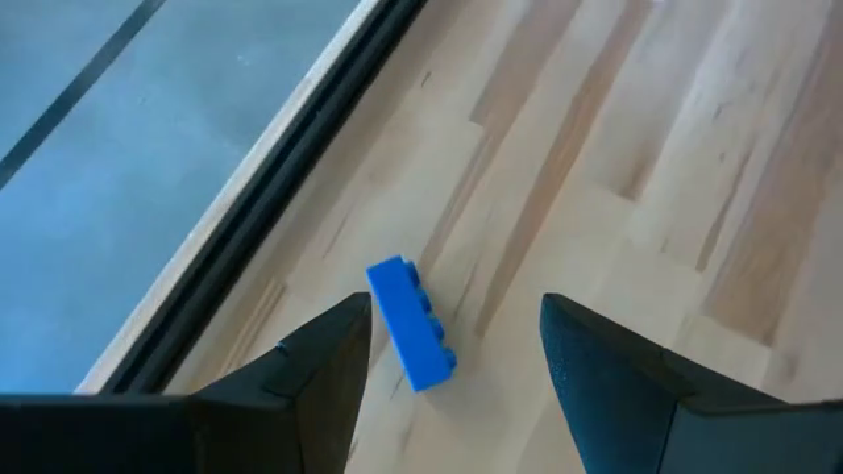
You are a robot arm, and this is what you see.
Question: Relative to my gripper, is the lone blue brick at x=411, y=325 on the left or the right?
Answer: left

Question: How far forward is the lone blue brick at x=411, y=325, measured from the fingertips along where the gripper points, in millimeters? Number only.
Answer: 83

